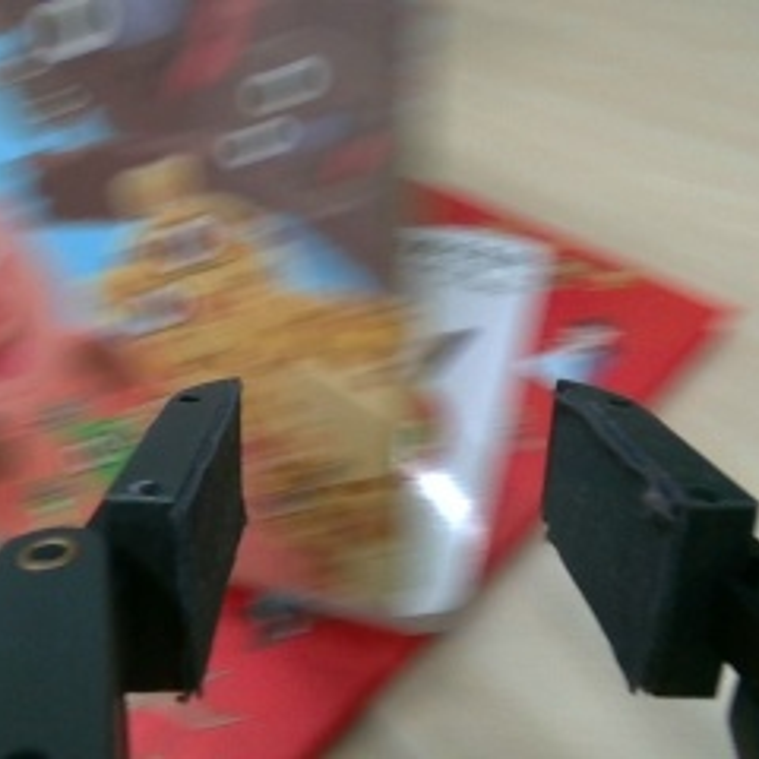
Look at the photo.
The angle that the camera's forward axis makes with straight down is 43 degrees.
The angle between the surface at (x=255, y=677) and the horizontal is 1 degree.
